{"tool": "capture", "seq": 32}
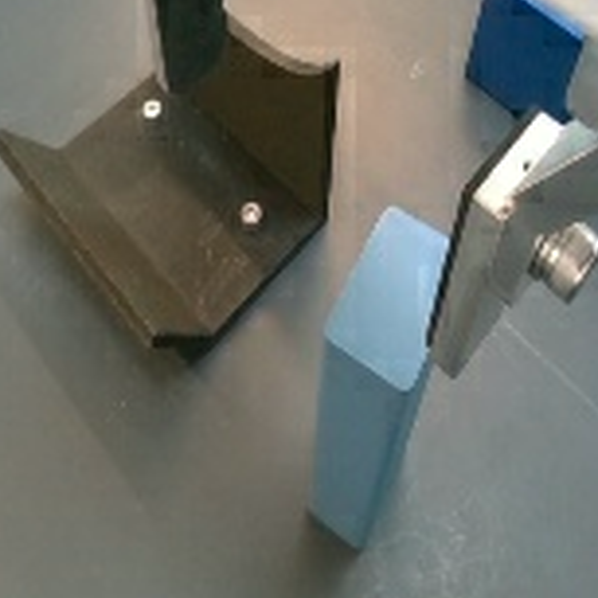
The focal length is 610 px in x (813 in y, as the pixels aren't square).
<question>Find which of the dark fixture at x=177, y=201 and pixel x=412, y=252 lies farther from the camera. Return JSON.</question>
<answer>{"estimate": "dark fixture at x=177, y=201"}</answer>
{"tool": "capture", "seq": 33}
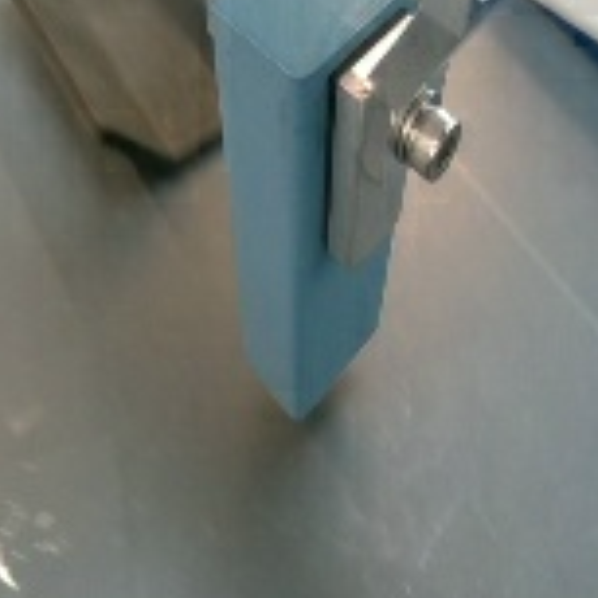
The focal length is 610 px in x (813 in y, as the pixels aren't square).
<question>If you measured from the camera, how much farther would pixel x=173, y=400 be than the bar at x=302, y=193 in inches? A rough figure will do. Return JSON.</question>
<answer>{"estimate_in": 3}</answer>
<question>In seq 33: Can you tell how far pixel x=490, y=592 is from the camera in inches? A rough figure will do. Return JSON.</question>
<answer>{"estimate_in": 8}</answer>
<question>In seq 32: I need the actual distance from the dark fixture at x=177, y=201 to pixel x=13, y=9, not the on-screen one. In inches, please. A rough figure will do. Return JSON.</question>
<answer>{"estimate_in": 7}</answer>
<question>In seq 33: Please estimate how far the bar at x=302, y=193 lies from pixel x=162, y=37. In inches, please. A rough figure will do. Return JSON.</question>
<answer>{"estimate_in": 7}</answer>
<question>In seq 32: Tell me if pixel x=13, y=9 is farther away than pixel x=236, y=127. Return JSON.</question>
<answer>{"estimate": true}</answer>
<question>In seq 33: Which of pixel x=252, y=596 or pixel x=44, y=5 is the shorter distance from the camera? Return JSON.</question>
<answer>{"estimate": "pixel x=252, y=596"}</answer>
